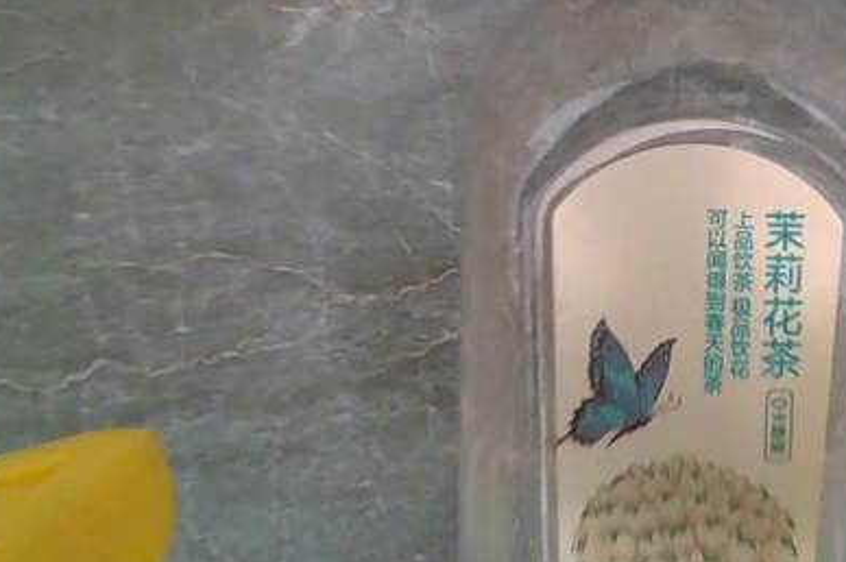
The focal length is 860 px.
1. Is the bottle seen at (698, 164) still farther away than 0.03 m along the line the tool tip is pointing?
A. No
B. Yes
A
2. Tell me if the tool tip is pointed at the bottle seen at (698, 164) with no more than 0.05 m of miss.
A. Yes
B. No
A
